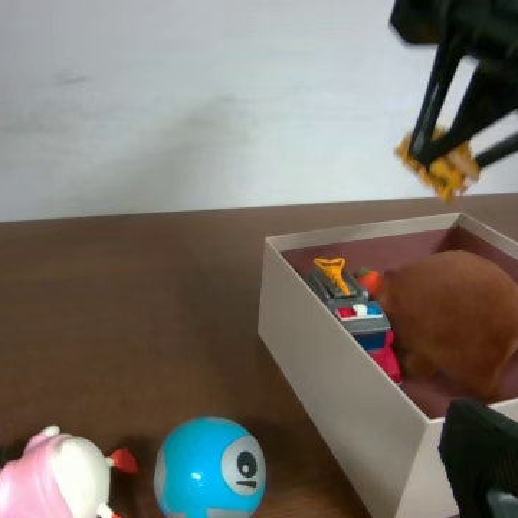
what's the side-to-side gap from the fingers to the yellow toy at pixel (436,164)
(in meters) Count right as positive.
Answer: 0.135
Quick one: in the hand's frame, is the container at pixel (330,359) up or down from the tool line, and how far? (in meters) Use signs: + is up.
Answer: -0.108
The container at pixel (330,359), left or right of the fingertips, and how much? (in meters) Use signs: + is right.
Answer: 0.065
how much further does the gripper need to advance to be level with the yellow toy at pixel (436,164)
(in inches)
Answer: 8.8
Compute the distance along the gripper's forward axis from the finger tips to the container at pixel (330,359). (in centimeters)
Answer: 16.0
